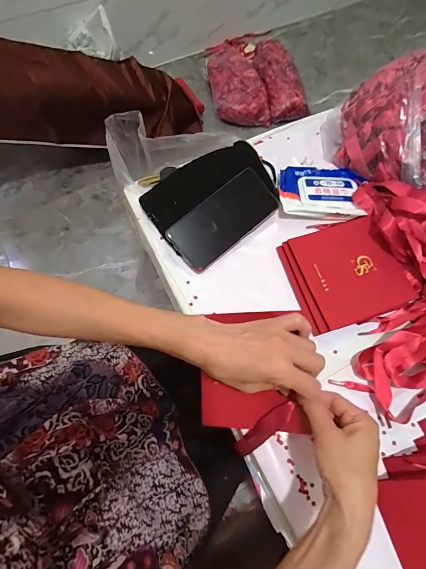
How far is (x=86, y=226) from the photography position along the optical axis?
1416 mm

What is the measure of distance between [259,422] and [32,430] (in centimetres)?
27.8

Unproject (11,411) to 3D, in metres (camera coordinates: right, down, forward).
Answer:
(-0.247, 0.155, 0.388)

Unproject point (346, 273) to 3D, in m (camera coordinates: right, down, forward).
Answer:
(0.189, -0.015, 0.446)

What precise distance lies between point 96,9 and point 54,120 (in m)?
0.557

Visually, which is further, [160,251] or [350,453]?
[160,251]

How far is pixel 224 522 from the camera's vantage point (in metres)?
0.745

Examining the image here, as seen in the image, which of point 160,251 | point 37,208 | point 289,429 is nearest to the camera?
point 289,429

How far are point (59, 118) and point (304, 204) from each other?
1.185 m

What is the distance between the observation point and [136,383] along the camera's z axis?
1.604 ft

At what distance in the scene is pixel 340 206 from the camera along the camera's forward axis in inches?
19.07

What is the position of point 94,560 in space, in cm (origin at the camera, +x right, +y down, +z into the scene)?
(-13.0, 30.1, 34.6)

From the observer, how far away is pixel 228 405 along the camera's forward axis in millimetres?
396

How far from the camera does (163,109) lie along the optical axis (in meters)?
1.368

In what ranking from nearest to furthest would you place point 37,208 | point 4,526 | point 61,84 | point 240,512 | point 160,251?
point 4,526 → point 160,251 → point 240,512 → point 61,84 → point 37,208

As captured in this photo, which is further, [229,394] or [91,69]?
[91,69]

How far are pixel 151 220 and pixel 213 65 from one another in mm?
1549

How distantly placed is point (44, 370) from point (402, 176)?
0.608m

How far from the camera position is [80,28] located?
4.569ft

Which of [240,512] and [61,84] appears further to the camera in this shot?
[61,84]

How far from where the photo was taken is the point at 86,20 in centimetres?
137.8

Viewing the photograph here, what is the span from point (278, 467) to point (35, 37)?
5.994 ft

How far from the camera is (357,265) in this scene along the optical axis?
0.450 metres
